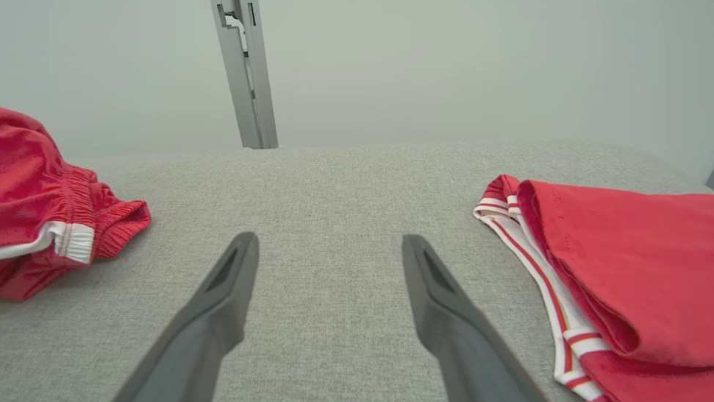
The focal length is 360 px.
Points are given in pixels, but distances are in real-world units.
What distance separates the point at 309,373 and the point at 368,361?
0.032m

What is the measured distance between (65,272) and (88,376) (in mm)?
98

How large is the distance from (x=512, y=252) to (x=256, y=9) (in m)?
0.571

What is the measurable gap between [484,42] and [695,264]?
53.1 cm

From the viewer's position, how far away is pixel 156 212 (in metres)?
0.302

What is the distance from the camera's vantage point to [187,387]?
0.196ft

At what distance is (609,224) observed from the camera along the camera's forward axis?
251 mm

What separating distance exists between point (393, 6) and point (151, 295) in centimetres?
58.3

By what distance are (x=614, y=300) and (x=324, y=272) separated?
0.158m

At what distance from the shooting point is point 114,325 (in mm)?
203

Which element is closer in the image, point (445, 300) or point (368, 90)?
point (445, 300)

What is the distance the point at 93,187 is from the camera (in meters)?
0.246

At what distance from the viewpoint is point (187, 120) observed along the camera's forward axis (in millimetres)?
701

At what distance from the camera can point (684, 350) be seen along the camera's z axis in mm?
171

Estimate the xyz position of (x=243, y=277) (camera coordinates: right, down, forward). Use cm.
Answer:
(-2.8, 1.9, 8.8)

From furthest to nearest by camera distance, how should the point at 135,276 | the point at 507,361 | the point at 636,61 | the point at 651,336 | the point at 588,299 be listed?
the point at 636,61, the point at 135,276, the point at 588,299, the point at 651,336, the point at 507,361

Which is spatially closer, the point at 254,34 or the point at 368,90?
the point at 254,34

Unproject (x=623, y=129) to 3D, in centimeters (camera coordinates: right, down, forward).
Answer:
(51.0, -13.7, 75.1)

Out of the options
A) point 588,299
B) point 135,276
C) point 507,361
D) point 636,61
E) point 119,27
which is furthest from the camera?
point 636,61

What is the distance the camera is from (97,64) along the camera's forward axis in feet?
2.079

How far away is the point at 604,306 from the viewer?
0.636 ft

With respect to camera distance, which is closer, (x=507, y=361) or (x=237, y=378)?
(x=507, y=361)

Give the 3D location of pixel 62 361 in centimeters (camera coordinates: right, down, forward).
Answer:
(-16.8, 9.2, 18.4)
